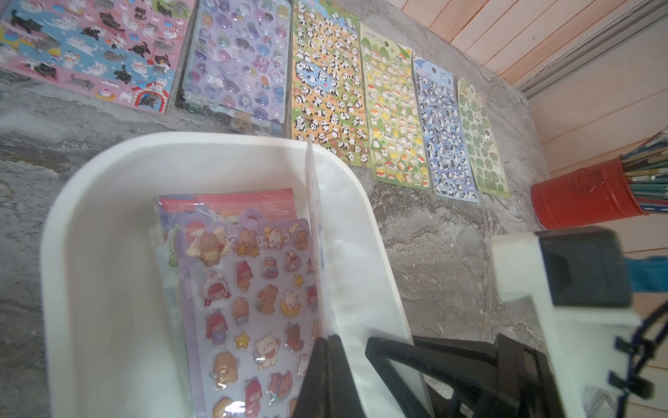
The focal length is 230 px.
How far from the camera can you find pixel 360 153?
10.42 inches

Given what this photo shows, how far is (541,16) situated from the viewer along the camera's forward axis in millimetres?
450

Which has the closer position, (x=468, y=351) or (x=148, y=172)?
(x=148, y=172)

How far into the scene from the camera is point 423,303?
0.25m

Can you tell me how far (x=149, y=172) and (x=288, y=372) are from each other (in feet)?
0.45

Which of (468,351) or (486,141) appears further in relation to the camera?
(486,141)

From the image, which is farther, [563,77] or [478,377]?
[563,77]

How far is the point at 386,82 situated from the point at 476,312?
0.30m

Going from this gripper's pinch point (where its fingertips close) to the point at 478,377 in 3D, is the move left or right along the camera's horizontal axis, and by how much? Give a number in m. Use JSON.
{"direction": "right", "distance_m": 0.078}

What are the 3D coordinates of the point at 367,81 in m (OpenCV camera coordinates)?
(0.051, -0.160, 0.303)

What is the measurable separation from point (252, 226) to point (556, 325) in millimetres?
162

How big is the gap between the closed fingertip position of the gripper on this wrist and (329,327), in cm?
1.7

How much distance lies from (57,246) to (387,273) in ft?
0.53

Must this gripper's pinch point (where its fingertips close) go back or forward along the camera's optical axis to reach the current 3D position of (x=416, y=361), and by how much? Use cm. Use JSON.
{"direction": "forward", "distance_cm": 4.8}

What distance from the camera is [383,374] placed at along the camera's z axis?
0.16 meters

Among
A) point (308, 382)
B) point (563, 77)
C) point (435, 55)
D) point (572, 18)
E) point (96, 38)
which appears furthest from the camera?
point (563, 77)

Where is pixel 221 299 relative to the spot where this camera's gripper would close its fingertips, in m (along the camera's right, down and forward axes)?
(-0.066, -0.001, 0.048)

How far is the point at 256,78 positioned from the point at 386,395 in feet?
0.90

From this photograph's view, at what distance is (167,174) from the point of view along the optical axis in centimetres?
12.9

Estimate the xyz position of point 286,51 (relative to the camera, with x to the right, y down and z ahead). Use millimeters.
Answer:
(-46, -167, 257)

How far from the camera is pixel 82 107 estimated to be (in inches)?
6.34

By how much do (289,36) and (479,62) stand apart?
48.4 cm

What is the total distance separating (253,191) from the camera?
0.17m

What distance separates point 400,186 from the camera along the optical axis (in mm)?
283

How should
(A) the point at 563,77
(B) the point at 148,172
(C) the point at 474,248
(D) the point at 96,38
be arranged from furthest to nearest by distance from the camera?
(A) the point at 563,77
(C) the point at 474,248
(D) the point at 96,38
(B) the point at 148,172

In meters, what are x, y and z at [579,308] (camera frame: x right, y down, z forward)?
(0.098, 0.035, 0.091)

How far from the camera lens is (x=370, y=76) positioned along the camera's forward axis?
1.009ft
